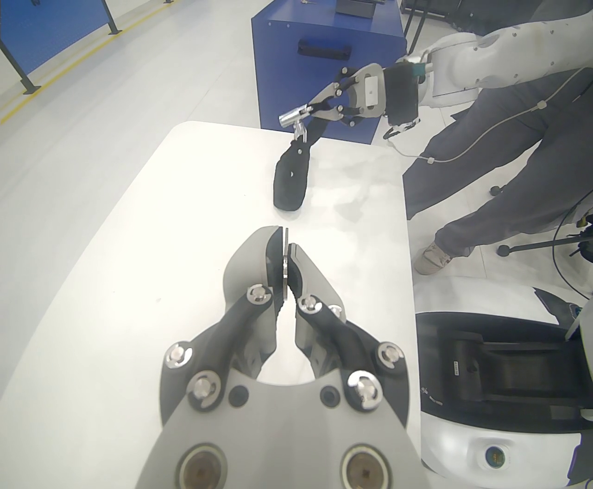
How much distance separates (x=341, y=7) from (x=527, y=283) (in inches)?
58.21

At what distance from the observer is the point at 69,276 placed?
1.208 ft

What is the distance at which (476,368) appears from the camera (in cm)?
65.2

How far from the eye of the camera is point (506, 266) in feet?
3.61

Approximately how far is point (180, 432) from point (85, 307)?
42.7cm

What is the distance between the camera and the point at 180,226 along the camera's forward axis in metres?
0.43

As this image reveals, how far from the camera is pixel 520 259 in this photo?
112.0 cm

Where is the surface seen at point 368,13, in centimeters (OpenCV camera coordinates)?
(24.3, -70.2, 61.9)

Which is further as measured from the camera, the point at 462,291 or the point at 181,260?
the point at 462,291

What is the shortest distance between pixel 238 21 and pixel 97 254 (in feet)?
11.89

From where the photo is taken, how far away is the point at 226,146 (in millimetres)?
549

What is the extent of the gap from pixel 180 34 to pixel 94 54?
1.00 meters

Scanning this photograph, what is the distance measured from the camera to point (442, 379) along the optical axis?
664mm

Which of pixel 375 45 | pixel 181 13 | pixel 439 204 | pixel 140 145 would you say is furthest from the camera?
pixel 181 13

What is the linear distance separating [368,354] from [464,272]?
4.367 ft

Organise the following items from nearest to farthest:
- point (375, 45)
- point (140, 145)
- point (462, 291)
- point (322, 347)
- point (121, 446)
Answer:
point (322, 347)
point (121, 446)
point (375, 45)
point (462, 291)
point (140, 145)

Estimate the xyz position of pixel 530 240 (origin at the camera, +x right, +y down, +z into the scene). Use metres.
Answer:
(1.385, -0.025, 1.175)

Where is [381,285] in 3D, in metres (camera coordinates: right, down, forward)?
(0.158, 0.070, 0.376)

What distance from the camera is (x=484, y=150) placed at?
0.59 m

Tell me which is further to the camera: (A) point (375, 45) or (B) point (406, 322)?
(A) point (375, 45)

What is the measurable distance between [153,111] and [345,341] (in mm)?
2187

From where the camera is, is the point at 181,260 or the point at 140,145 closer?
the point at 181,260

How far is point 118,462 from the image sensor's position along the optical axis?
0.25 m
